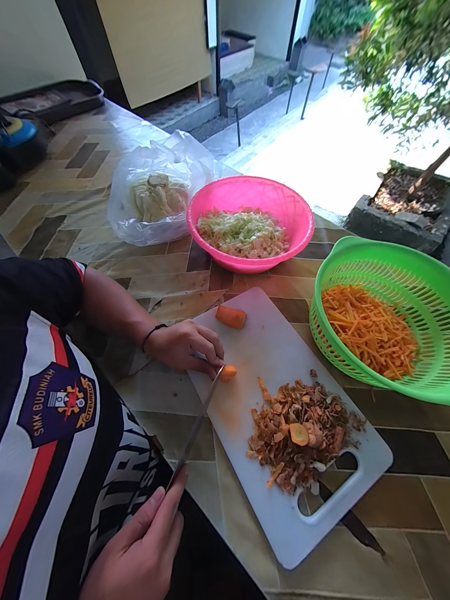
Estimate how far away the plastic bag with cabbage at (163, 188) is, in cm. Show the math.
Edge pixels: (175, 131), (175, 240)
Actual span ≈ 23.7 cm
Apparent span = 240 - 131 = 109 px
Focal length ≈ 190 px
Distance from the camera = focal length × actual span / apparent span = 190 × 23.7 / 109 = 41.3 cm
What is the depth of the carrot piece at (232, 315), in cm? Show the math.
Edge pixels: (215, 313), (245, 321)
Actual span ≈ 5.6 cm
Apparent span = √((245 - 215)² + (321 - 313)²) = 31 px
Distance from the camera = focal length × actual span / apparent span = 190 × 5.6 / 31 = 34.3 cm
